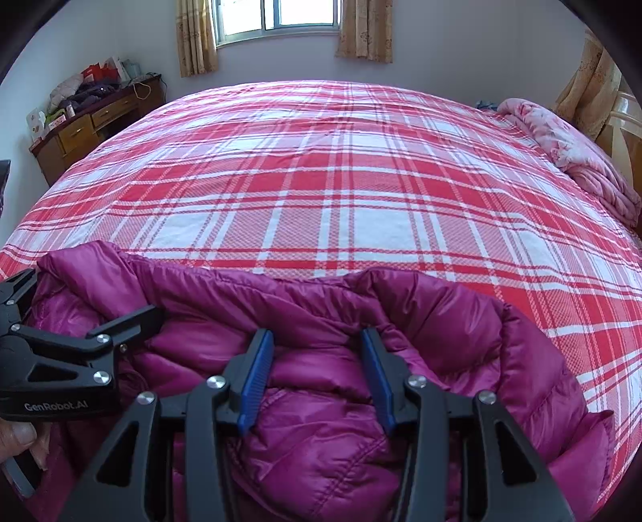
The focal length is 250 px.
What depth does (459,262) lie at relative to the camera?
146 millimetres

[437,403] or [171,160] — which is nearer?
[437,403]

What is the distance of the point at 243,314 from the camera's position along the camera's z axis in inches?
4.67

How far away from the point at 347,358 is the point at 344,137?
276 mm

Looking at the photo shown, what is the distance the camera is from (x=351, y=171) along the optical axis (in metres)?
0.22

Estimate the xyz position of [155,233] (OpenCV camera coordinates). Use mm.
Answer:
(-133, -34, 175)

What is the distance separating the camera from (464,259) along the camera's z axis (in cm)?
14.7

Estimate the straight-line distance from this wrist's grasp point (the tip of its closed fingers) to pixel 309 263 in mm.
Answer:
49

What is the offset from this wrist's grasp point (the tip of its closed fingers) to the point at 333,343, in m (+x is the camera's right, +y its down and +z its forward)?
(0.008, -0.003, -0.012)

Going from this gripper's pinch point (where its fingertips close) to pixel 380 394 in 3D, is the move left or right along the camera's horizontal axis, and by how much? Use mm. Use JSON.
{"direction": "right", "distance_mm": 23}

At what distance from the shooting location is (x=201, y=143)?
298 millimetres

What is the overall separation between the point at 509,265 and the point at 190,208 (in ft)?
0.88

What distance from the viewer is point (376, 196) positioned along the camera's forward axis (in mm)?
190

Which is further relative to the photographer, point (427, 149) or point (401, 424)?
point (427, 149)

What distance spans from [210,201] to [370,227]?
13.8 centimetres

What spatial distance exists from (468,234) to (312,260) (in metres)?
0.12

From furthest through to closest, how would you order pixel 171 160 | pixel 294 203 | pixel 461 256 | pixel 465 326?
1. pixel 171 160
2. pixel 294 203
3. pixel 461 256
4. pixel 465 326

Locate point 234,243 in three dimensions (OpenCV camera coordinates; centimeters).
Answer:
(-5.5, -2.1, 16.3)

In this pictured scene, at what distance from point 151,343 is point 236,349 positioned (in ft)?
0.16

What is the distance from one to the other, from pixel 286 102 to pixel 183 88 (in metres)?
1.85

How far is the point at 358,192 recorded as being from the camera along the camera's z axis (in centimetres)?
19.5

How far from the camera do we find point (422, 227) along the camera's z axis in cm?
16.7

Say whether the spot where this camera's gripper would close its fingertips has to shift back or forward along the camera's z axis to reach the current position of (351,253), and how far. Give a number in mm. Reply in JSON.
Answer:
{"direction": "forward", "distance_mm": 24}

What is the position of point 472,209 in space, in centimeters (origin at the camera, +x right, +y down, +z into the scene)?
(14.4, -5.9, 18.5)

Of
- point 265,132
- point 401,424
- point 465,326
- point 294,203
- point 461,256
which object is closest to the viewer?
point 401,424

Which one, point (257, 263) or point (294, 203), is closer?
point (257, 263)

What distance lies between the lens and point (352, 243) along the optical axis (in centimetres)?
15.8
